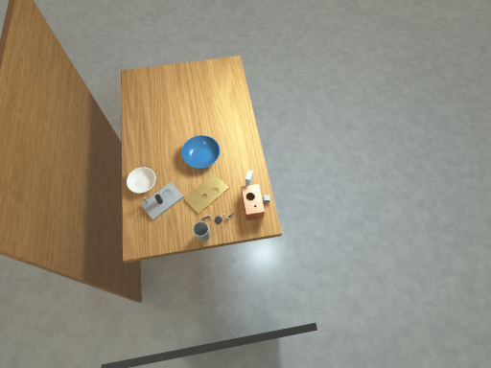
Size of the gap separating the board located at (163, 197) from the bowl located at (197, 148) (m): 0.09
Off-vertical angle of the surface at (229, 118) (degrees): 90
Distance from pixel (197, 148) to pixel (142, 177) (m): 0.24
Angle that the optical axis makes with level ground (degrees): 64
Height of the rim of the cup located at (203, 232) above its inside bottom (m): 0.08
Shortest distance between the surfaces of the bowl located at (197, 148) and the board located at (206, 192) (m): 0.03
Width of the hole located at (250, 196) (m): 0.03
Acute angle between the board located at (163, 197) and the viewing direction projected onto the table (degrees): 47
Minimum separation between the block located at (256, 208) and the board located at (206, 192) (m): 0.05
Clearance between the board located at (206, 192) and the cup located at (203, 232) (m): 0.06
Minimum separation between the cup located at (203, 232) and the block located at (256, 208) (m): 0.14
